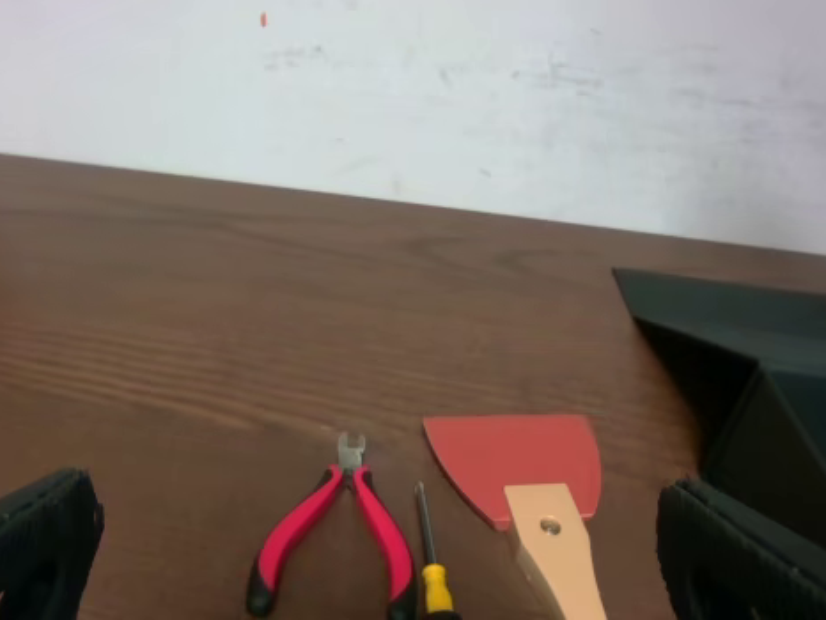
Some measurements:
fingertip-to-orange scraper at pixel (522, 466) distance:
9.0 inches
